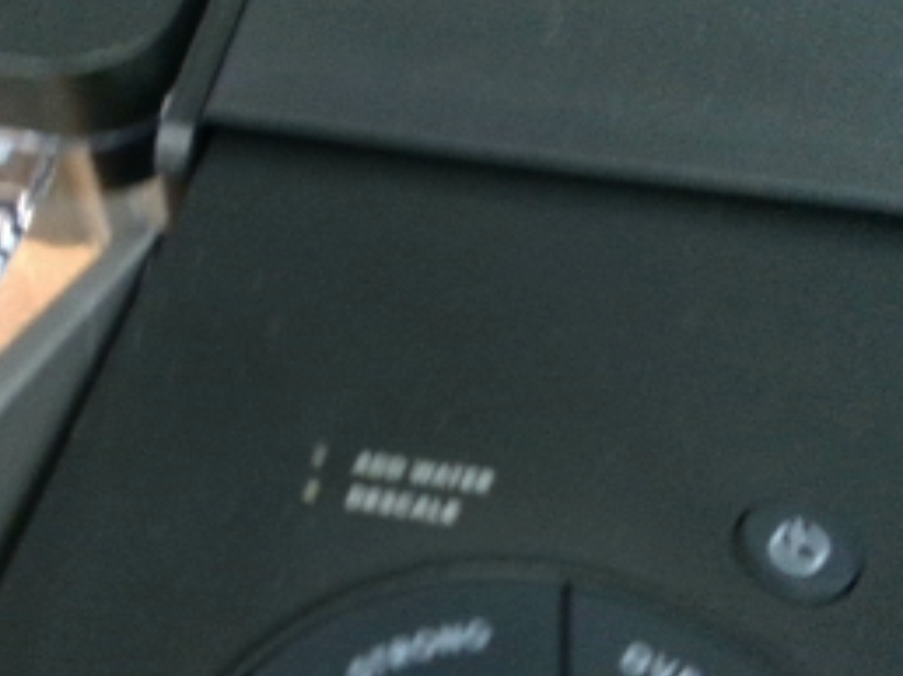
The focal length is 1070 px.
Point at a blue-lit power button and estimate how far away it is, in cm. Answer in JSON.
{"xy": [796, 548], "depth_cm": 11.6}
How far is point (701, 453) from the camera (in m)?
0.123
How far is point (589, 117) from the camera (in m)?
0.160
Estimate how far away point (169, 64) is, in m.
0.176
